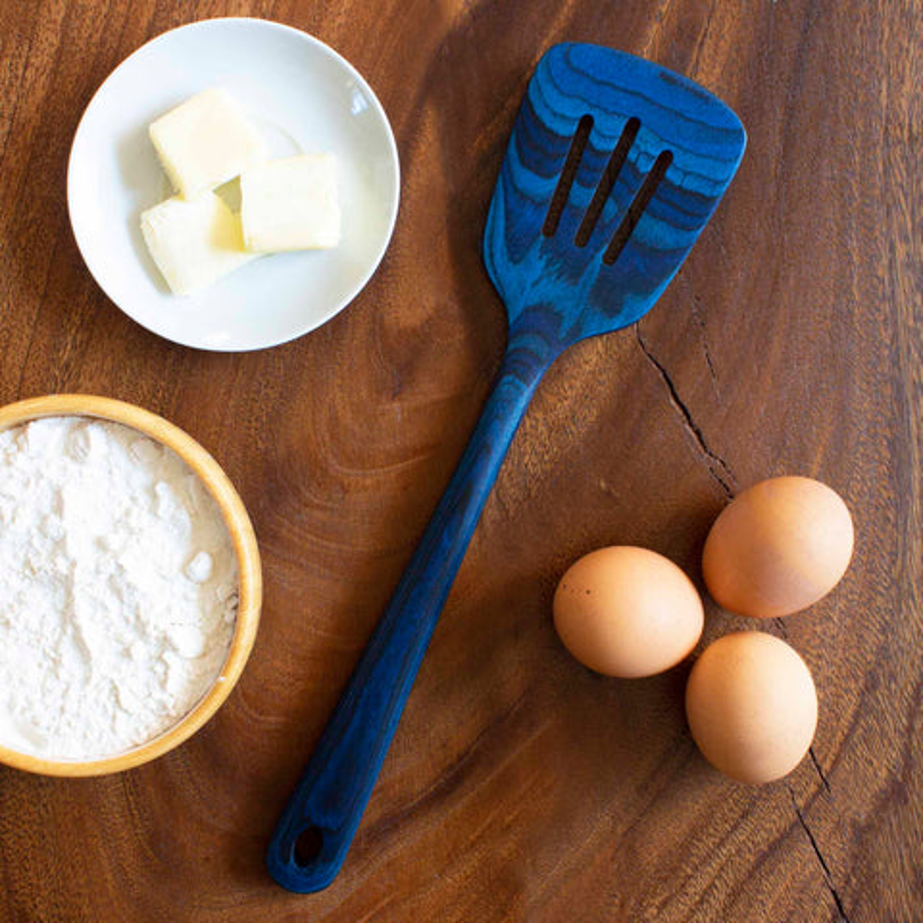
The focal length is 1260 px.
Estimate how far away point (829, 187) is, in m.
0.467
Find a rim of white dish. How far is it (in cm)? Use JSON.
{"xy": [387, 135], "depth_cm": 44.1}
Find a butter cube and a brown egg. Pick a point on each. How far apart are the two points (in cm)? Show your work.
Butter cube: at (193, 241), depth ≈ 43.6 cm
Brown egg: at (627, 612), depth ≈ 42.4 cm
Offset across the image ≈ 19.6 cm
Depth offset = 43.6 − 42.4 = 1.2 cm
Distance = √(offset across the image² + depth offset²) = √(19.6² + 1.2²) = 19.6 cm
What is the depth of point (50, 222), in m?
0.452
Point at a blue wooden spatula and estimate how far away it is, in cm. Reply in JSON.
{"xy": [556, 287], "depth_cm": 45.7}
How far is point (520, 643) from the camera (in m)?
0.463
